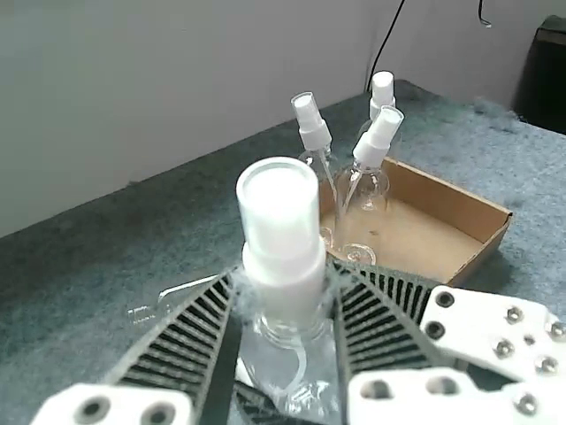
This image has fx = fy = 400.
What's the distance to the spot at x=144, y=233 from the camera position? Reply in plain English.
46.2 centimeters, roughly.

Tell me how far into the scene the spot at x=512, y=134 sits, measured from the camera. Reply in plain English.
Roughly 65.1 centimeters from the viewpoint.

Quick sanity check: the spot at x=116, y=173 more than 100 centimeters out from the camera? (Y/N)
N

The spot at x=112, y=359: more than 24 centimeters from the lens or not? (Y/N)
Y

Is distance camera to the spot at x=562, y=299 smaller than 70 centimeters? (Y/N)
Y

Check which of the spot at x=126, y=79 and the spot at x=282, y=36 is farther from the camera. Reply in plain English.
The spot at x=282, y=36 is deeper.

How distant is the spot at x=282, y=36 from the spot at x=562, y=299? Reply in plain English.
I'd say 50.2 centimeters.

